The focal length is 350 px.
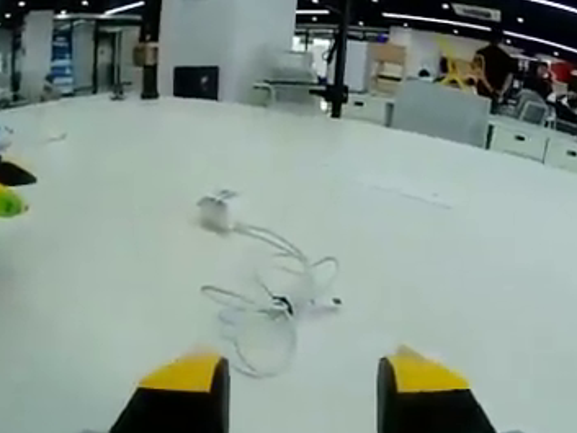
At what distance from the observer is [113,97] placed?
1.486 metres

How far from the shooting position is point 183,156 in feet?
2.054

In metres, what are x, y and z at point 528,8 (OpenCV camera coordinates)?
(3.932, -3.324, 3.852)

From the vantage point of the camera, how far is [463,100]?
54.77 inches

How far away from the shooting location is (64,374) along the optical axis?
17.0 centimetres

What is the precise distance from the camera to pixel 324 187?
52.4 centimetres

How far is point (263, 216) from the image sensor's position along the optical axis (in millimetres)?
411

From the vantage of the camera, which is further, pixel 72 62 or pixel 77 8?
pixel 72 62

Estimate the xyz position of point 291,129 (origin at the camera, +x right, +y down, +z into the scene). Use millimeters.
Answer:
(8, -237, 927)

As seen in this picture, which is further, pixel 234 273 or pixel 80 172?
pixel 80 172

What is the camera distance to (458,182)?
1.967 feet

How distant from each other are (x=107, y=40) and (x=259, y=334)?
274.54 inches

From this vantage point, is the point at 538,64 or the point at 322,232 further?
the point at 538,64

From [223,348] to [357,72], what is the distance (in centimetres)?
256.4

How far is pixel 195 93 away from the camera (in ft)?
9.434

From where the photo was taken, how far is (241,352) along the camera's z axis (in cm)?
21.7

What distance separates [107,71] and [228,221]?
6.743m

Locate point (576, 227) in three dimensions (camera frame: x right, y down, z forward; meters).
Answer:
(0.480, 0.031, 0.431)

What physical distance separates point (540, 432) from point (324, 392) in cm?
14.6

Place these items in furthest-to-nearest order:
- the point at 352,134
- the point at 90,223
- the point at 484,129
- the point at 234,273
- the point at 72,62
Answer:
1. the point at 72,62
2. the point at 484,129
3. the point at 352,134
4. the point at 90,223
5. the point at 234,273

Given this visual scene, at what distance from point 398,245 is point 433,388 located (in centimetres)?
29.5

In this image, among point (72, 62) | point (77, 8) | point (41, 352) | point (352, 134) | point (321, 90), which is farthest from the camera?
point (72, 62)

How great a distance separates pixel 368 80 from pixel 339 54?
166.8cm
